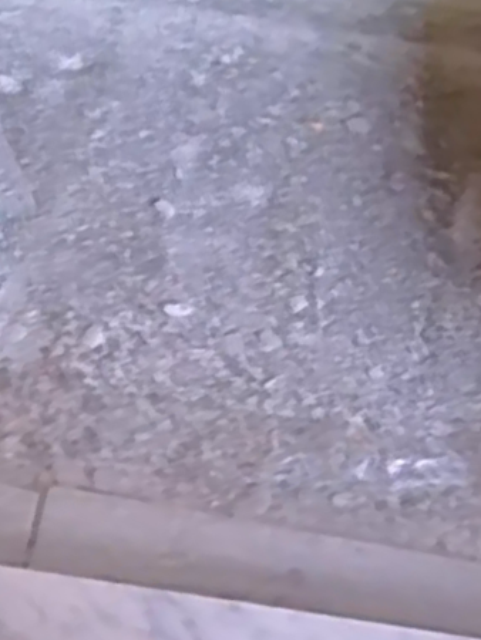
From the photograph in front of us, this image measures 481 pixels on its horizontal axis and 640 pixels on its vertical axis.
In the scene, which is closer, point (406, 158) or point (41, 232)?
point (41, 232)

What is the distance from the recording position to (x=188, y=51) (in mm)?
772

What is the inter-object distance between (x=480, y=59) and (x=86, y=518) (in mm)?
516

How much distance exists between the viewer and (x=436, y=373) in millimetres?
651

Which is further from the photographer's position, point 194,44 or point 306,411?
point 194,44

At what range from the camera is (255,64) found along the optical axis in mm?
777

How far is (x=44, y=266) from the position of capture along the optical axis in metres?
0.647

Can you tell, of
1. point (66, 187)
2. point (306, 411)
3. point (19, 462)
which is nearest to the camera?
point (19, 462)

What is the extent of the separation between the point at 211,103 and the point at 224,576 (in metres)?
0.383

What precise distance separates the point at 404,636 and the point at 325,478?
13.3 centimetres

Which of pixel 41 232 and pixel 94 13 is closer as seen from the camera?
pixel 41 232

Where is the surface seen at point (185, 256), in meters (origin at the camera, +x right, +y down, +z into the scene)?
(-0.040, -0.044, 0.672)

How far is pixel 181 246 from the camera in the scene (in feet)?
2.218

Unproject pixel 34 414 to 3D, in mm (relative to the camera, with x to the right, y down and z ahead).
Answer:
(-132, 61, 583)

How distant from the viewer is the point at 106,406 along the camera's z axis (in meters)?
0.598

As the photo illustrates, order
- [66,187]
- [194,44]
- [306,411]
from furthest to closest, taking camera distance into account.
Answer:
[194,44], [66,187], [306,411]

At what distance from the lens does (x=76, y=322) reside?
62.7 cm

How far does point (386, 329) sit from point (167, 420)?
170 mm

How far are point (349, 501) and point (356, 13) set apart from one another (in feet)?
1.442

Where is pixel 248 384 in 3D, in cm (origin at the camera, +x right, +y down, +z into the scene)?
(0.5, 4.4, 62.1)

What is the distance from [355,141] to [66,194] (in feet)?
0.751

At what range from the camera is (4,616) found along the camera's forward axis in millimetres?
456

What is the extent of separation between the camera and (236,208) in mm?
701
